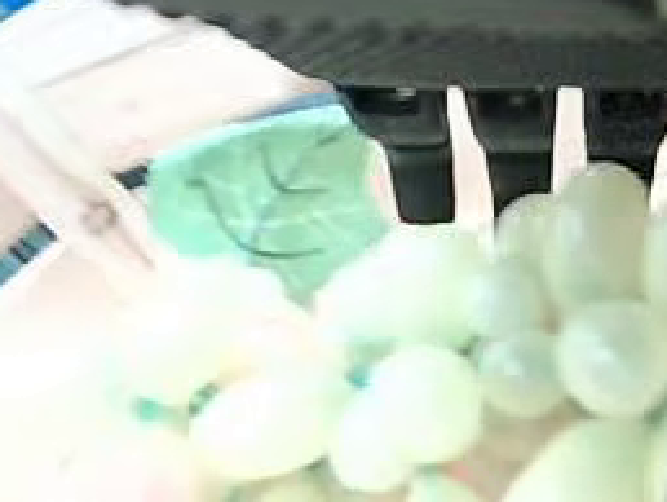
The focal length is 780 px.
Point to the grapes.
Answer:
(445, 407)

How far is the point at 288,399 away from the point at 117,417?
36 millimetres

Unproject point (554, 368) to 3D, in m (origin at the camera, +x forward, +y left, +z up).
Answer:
(0.141, -0.040, -0.022)

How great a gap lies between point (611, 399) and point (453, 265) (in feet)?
0.141

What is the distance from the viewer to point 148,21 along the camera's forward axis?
303 mm

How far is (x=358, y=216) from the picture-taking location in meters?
0.249

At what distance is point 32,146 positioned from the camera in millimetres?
339

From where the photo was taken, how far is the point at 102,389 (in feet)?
0.601

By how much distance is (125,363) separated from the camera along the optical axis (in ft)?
0.599

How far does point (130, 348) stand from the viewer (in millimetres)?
183

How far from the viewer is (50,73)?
329mm

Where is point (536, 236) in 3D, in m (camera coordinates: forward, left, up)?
(0.145, -0.038, 0.003)

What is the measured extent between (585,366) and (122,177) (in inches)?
9.65

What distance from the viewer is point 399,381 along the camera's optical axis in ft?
0.502
